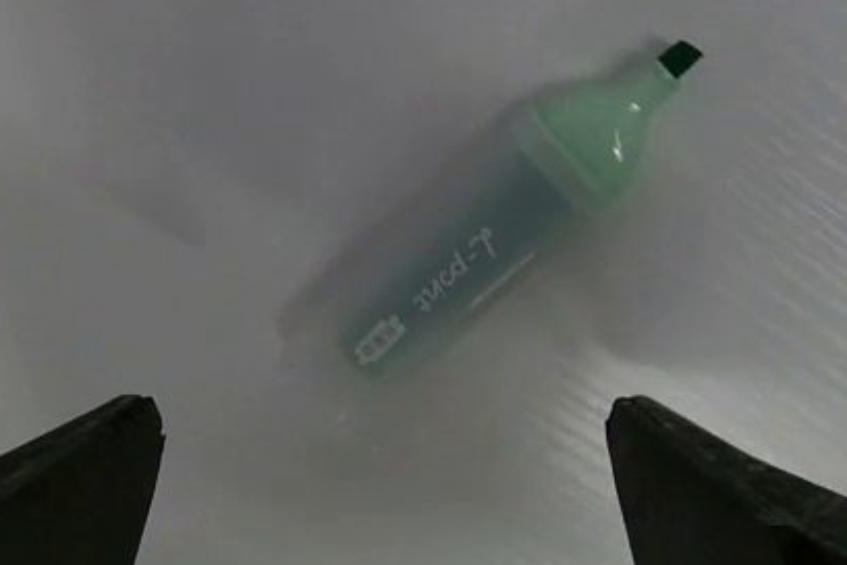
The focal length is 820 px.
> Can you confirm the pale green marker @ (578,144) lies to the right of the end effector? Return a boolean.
True
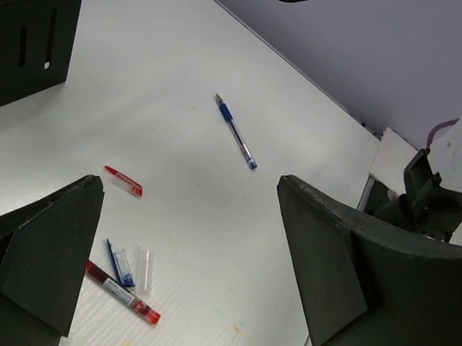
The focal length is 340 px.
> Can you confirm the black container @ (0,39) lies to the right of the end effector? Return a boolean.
False
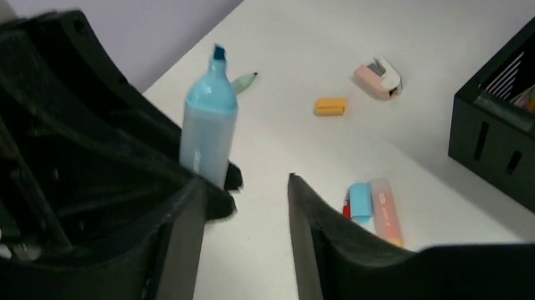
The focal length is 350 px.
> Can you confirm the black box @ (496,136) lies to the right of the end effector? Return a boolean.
True
